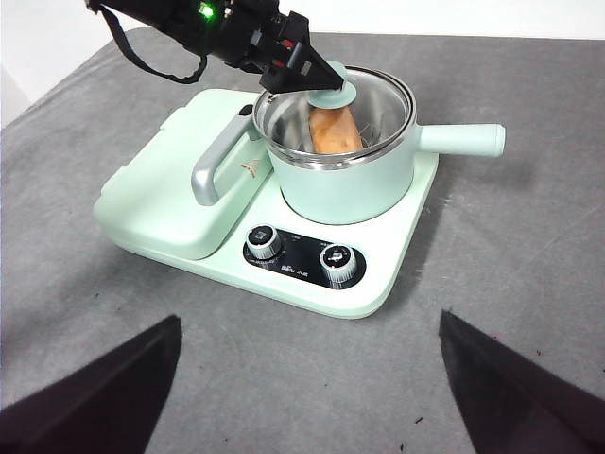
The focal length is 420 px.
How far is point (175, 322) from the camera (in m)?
0.118
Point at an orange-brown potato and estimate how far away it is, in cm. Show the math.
Position in the image: (335, 134)
Opposite edges: (310, 132), (356, 127)
Size in the image = √((356 − 310)² + (132 − 127)²) = 46 px
True size ≈ 4.6 cm
Depth = focal length × true size ÷ size in the image = 420 × 4.6 ÷ 46 = 42.0 cm
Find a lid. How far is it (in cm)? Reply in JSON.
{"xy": [383, 109], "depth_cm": 45.6}
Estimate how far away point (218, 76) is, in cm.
80.6
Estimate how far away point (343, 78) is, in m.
0.404
